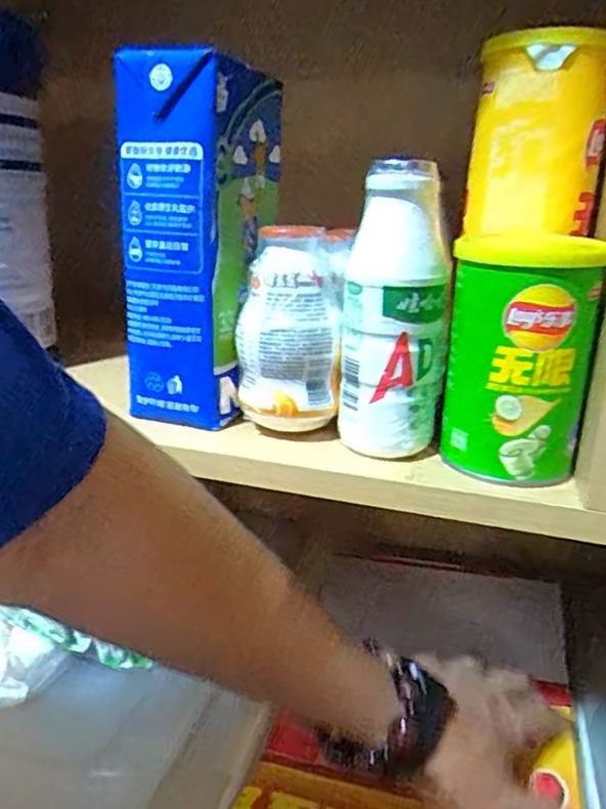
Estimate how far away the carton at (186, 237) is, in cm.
36.5
